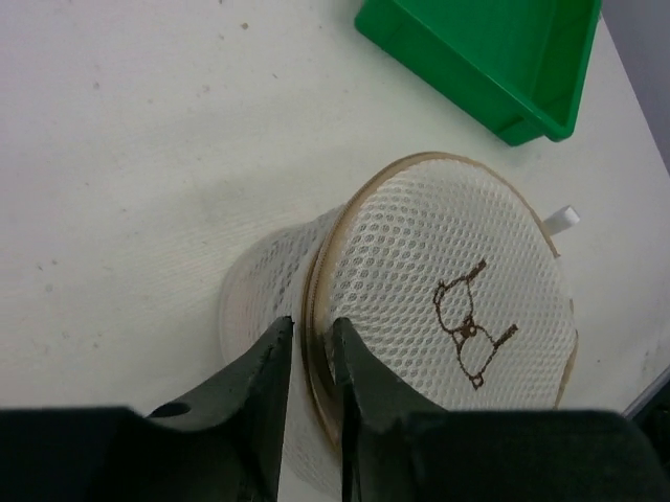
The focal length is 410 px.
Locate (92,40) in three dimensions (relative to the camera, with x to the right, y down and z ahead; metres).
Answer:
(-0.177, -0.152, 0.286)

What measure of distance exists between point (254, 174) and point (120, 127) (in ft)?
0.321

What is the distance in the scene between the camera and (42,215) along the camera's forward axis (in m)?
0.256

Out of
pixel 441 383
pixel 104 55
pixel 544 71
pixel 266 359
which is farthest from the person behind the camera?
pixel 544 71

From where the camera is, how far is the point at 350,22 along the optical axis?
384 millimetres

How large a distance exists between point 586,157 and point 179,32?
1.552 ft

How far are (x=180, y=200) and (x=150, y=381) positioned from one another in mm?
125

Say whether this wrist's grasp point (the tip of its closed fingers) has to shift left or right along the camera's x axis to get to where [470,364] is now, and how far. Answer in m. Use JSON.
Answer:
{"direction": "right", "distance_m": 0.072}

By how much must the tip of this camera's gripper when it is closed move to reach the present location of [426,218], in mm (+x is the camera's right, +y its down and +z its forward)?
(49, -42, 50)

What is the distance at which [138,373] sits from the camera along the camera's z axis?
0.861ft

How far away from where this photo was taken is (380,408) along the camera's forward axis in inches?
2.79

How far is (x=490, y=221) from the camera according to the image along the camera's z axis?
0.214m

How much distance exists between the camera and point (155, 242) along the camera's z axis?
28.1 centimetres

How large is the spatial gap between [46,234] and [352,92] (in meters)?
0.265

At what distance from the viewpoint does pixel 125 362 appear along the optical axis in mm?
260

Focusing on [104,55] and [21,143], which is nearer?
[21,143]

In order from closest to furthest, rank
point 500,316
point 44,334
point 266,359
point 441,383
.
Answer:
point 266,359 → point 441,383 → point 500,316 → point 44,334

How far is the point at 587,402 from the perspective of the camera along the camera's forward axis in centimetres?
42.9

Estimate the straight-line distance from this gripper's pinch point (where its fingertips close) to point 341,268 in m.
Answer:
0.031

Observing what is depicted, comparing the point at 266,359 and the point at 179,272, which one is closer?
the point at 266,359

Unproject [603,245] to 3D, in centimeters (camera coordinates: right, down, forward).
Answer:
(31.5, -1.1, 48.6)

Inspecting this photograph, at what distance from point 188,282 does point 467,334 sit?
7.45 inches

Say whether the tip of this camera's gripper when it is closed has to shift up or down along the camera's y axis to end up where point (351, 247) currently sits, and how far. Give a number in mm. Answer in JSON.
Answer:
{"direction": "up", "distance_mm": 27}

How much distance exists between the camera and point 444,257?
20.1cm

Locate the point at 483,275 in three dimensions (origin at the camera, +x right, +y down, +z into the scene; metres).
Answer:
(0.073, 0.011, 0.210)

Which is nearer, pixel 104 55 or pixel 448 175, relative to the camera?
pixel 448 175

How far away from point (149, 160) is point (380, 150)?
194 mm
